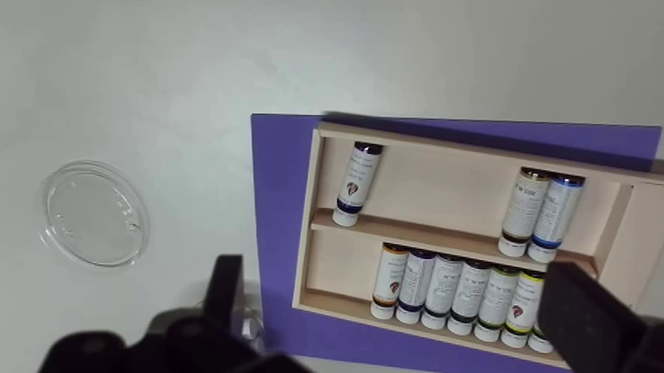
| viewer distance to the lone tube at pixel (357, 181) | 47.2 cm. |
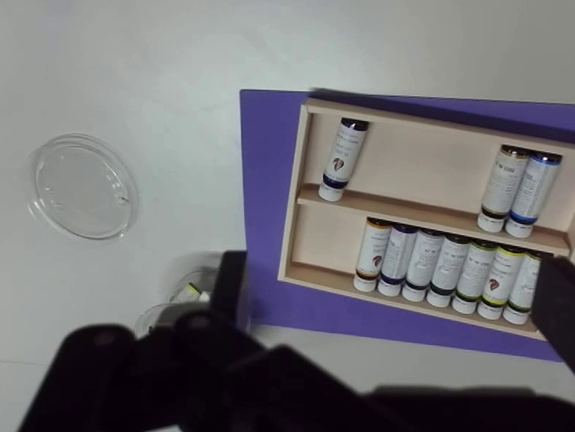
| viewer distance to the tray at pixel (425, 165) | 47.3 cm. |
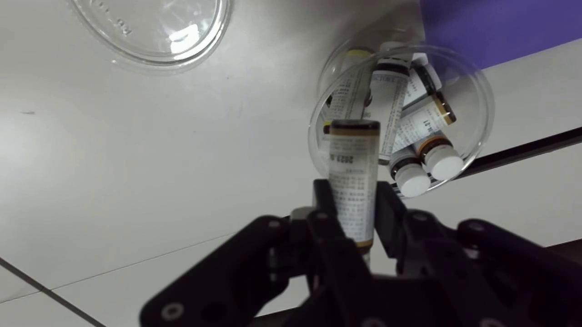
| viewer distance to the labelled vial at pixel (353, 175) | 15.5 cm. |
